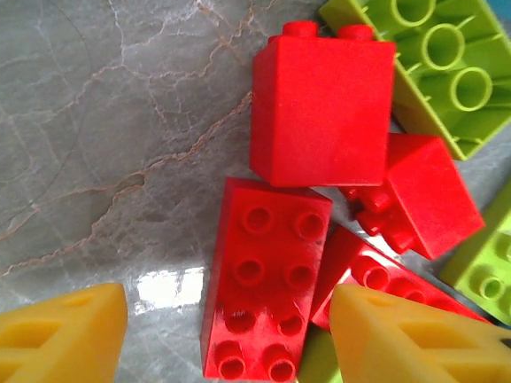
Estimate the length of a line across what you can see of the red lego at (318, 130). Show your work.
Actual span ≈ 3.8 cm
Endpoints: (314, 185), (325, 38)
Span in the image = √((325 - 314)² + (185 - 38)²) = 147 px
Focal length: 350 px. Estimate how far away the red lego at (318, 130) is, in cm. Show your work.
Depth = focal length · actual span / span in the image = 350 · 3.8 / 147 = 9.0 cm
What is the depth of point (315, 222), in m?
0.107
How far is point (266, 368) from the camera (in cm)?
11.2
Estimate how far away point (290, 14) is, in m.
0.116
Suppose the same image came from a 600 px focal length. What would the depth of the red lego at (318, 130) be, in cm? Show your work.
Depth = focal length · actual span / span in the image = 600 · 3.8 / 147 = 15.5 cm
